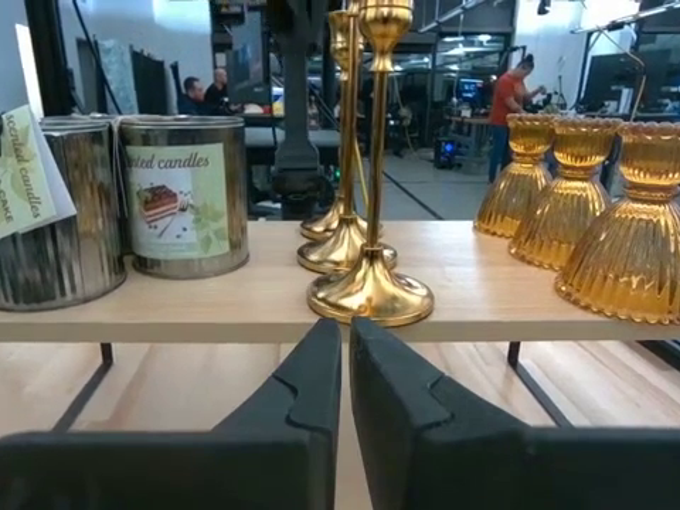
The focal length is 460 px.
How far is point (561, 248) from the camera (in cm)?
29.6
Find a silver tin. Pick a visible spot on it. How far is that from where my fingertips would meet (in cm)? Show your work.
Where the fingertips would meet: at (347, 335), depth ≈ 10.9 cm
Silver tin: at (184, 149), depth ≈ 25.7 cm
Forward = object depth − fingertip depth = 25.7 − 10.9 = 14.8 cm
Right of the fingertips ≈ -7.6 cm
Down from the fingertips ≈ -7.8 cm
Total distance = √(forward² + right² + down²) = √(14.8² + (-7.6)² + (-7.8)²) = 18.4 cm
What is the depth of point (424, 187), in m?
5.083
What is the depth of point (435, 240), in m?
0.360
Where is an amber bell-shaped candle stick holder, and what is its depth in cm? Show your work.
Location: (632, 276)
Opposite edges: (633, 319), (640, 124)
Size in pixels = √((640 − 633)² + (319 − 124)²) = 195 px
Real size ≈ 9.7 cm
Distance = focal length × real size ÷ size in pixels = 460 × 9.7 ÷ 195 = 22.9 cm
